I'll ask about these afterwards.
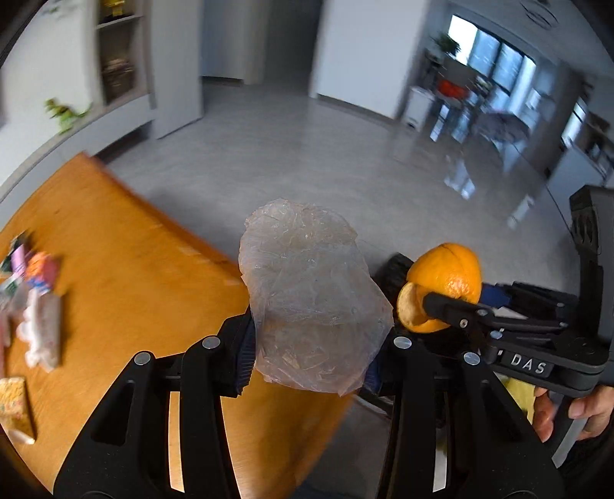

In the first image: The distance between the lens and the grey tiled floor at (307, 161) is 1159 millimeters.
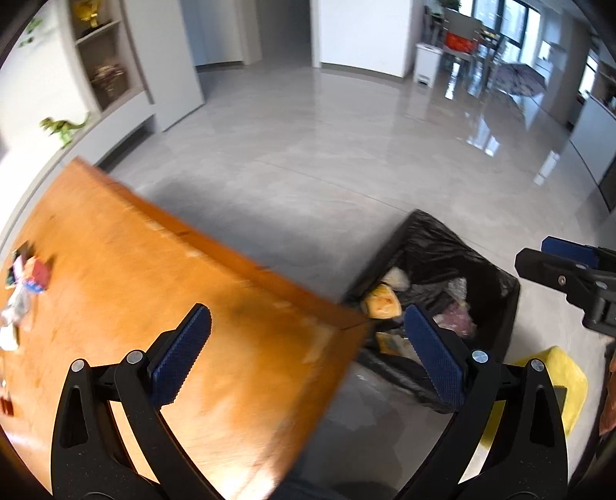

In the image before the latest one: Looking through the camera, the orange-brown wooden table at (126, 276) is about 210 millimeters away.
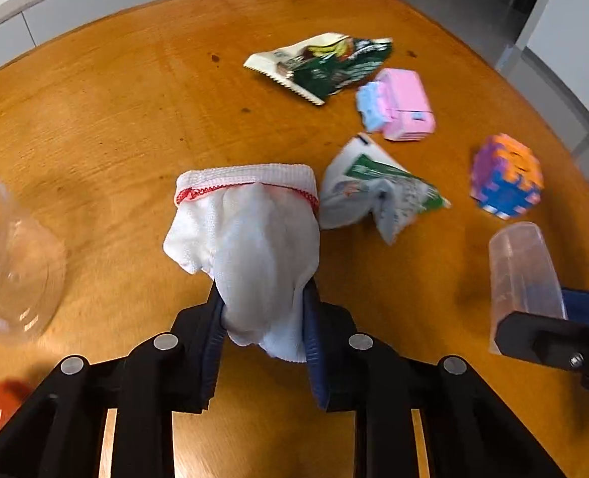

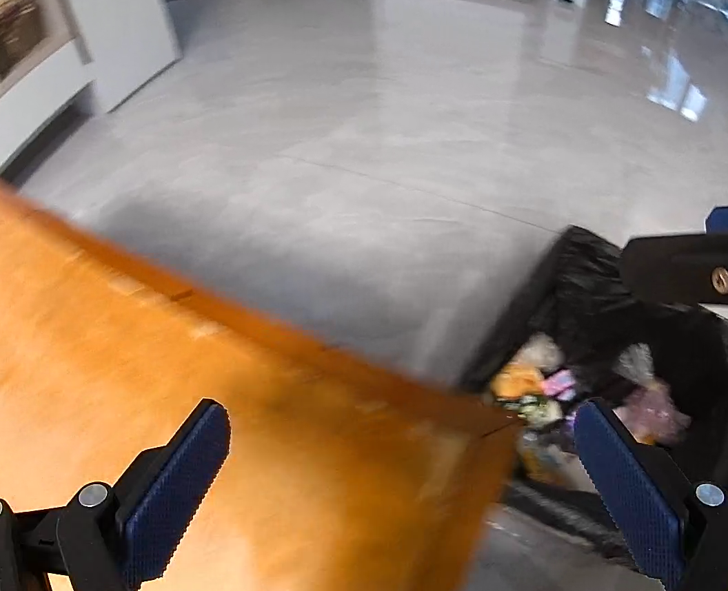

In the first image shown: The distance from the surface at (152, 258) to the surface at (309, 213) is 215 millimeters.
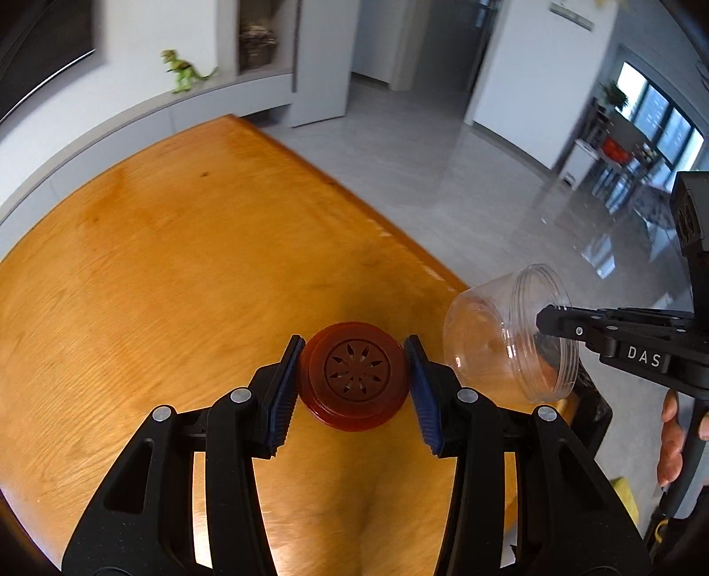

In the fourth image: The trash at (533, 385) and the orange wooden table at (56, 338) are 552 millimeters apart.
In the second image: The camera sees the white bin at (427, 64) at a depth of 1285 millimeters.
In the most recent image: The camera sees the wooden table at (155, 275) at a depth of 220 millimeters.
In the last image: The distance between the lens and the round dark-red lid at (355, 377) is 94 millimeters.
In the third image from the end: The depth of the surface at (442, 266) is 161 millimeters.
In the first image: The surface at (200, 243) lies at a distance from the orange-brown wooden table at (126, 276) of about 101 millimeters.
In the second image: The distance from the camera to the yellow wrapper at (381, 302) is 543 millimeters.
